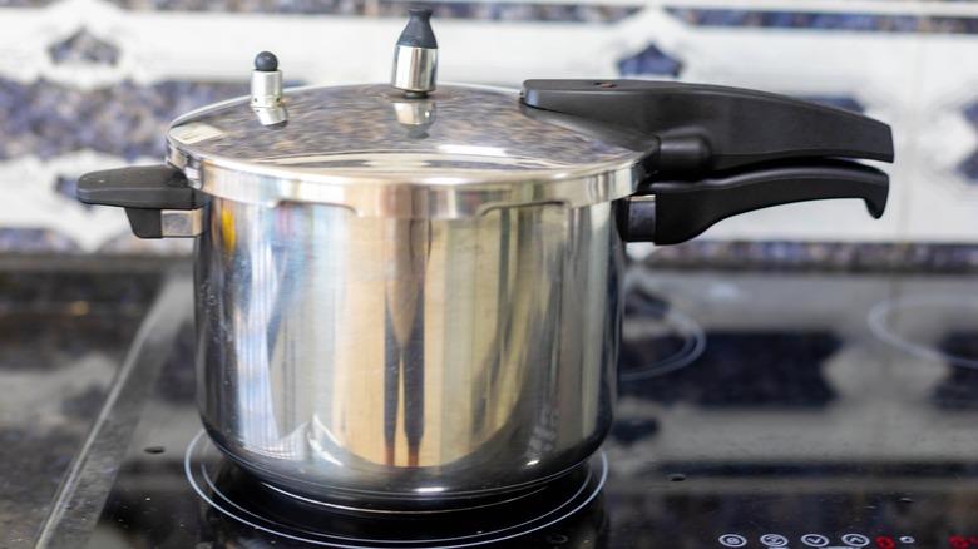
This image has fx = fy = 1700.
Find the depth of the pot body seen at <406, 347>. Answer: Its depth is about 83.7 centimeters.
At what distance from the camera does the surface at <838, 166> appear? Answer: Looks like 97.0 centimeters.
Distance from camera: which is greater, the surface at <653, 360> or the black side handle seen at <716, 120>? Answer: The farther one is the surface at <653, 360>.
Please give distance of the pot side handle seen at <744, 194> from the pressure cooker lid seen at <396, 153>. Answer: I'd say 21.7 centimeters.
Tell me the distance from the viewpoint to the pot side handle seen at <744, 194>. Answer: I'd estimate 94.0 centimeters.
